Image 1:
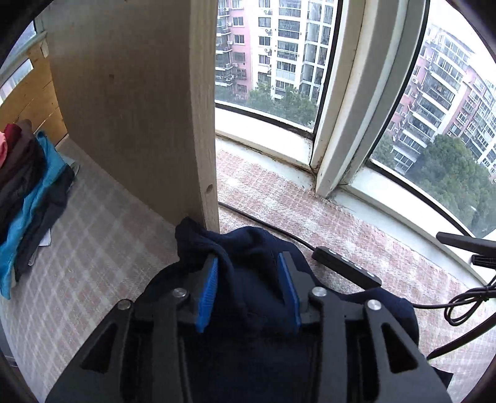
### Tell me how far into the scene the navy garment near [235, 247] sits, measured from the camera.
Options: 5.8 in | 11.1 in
5.8 in

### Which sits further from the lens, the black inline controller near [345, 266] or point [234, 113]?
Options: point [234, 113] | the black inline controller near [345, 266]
point [234, 113]

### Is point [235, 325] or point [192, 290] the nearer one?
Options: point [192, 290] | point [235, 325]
point [192, 290]

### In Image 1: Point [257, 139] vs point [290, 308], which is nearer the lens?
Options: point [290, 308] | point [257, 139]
point [290, 308]

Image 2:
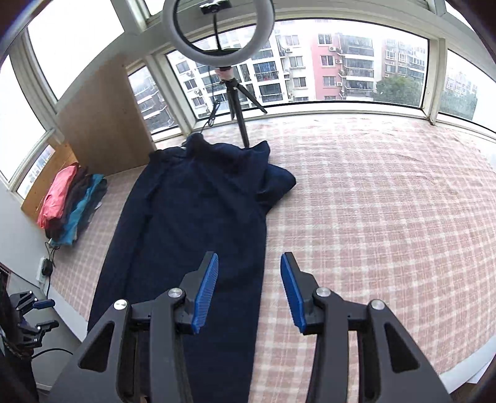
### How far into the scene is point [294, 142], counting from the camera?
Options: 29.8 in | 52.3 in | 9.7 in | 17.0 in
17.0 in

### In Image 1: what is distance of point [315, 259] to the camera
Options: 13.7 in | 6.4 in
6.4 in

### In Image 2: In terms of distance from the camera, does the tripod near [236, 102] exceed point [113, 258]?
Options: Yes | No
Yes

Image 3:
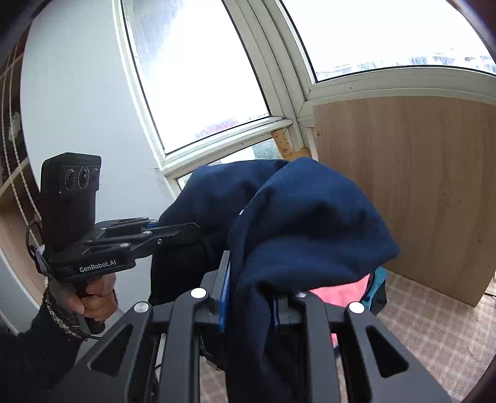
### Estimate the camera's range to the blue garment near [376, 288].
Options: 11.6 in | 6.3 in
11.6 in

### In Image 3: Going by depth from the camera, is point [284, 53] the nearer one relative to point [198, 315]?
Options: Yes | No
No

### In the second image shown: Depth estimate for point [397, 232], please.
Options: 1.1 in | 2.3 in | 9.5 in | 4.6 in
9.5 in

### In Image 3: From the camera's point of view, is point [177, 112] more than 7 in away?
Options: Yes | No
Yes

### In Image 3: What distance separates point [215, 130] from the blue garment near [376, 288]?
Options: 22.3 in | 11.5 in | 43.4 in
22.3 in

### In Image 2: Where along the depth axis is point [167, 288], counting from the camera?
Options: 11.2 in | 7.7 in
11.2 in

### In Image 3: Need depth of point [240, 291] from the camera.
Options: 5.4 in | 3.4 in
3.4 in

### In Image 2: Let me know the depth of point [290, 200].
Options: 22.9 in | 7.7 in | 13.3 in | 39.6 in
13.3 in

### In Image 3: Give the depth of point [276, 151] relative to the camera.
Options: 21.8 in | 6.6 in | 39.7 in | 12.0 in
21.8 in

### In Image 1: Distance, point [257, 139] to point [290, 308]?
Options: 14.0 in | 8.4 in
8.4 in

